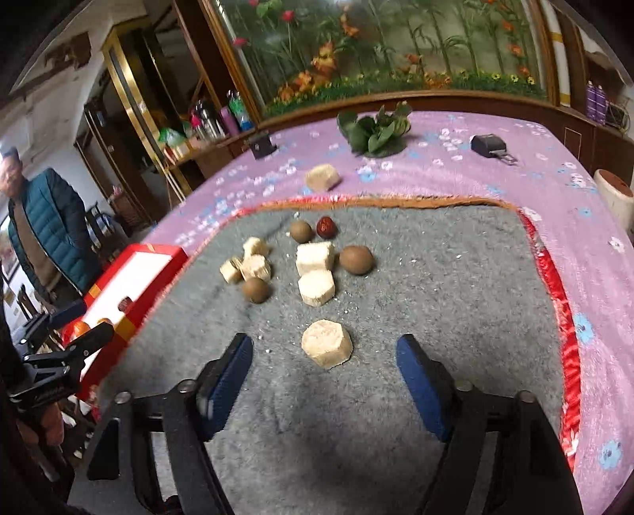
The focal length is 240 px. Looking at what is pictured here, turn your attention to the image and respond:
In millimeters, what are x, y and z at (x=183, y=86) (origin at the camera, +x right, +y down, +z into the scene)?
(-1334, -1781, 1522)

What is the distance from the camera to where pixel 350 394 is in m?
0.13

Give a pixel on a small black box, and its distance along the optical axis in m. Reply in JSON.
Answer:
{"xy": [262, 146], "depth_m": 0.558}

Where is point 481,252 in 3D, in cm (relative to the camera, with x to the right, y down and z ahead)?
(13.0, -1.6, 17.0)

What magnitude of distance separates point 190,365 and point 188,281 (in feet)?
0.40

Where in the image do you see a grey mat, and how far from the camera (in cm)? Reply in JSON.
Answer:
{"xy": [436, 285], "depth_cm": 16.7}

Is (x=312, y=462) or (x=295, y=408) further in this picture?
(x=295, y=408)

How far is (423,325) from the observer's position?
0.493ft

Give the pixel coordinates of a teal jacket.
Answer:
(40, 229)

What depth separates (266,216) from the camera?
306 millimetres

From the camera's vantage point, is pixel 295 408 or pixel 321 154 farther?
pixel 321 154

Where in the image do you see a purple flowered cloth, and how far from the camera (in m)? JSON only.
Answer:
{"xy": [515, 158], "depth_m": 0.252}

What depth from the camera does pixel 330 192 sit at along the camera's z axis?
0.32 m

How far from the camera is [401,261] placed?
19.4 centimetres

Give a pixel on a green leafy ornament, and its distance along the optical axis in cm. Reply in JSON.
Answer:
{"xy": [375, 131], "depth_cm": 36.7}

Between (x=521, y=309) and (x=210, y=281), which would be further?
(x=210, y=281)

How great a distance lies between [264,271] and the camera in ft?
0.73

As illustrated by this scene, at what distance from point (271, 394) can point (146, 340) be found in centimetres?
18.2

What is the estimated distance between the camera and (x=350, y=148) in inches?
16.91

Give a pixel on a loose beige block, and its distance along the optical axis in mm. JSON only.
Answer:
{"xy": [323, 177], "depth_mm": 310}

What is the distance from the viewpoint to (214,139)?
60.80 inches

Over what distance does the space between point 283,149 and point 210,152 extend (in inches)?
50.37

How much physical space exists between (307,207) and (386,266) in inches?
5.39
